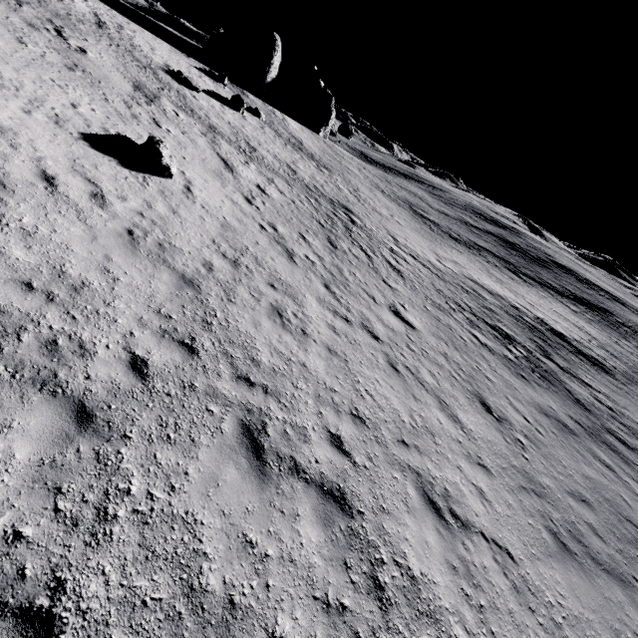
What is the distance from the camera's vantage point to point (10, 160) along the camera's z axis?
7410 mm

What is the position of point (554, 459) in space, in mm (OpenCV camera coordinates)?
(8037, 4775, 10875)

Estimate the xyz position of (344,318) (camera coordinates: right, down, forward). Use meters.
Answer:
(0.88, -0.02, 11.05)

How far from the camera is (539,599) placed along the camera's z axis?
20.8 ft

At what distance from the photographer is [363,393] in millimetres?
8453

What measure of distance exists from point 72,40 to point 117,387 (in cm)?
2056

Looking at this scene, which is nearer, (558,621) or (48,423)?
(48,423)

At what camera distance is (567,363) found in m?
20.3

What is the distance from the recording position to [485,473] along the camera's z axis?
856 cm

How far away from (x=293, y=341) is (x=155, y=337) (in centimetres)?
344

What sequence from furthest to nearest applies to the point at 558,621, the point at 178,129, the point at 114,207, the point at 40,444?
1. the point at 178,129
2. the point at 114,207
3. the point at 558,621
4. the point at 40,444

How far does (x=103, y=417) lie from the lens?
4668mm

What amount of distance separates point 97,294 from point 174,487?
3.98 metres

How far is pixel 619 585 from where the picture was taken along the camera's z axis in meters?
7.71

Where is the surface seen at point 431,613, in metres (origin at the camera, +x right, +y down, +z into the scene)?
(1.79, 4.70, 5.09)

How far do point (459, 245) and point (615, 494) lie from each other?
30.8 m

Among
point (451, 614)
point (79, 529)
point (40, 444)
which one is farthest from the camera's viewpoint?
point (451, 614)

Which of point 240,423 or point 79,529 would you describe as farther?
point 240,423

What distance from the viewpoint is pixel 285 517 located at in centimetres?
504

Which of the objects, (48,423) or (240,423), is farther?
(240,423)

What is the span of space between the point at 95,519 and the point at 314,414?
162 inches

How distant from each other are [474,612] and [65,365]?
7857 mm

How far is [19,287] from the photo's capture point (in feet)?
17.6
